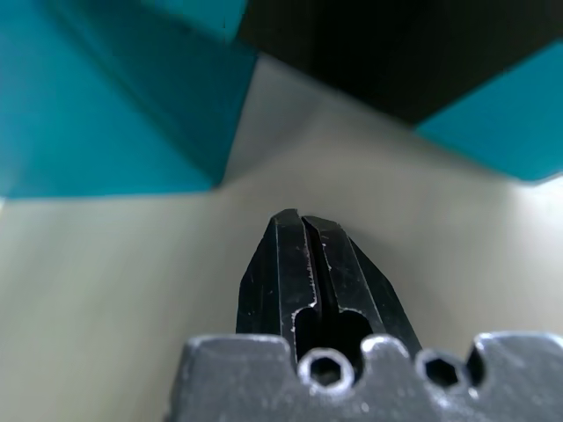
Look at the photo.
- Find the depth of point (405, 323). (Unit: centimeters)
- Roughly 6.0 centimeters
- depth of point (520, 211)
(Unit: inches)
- Roughly 3.5 inches
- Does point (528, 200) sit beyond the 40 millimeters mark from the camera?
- Yes
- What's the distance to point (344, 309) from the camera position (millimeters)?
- Roughly 60 millimeters
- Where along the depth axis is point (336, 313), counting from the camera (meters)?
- Roughly 0.061 meters
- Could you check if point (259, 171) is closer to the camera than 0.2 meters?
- Yes
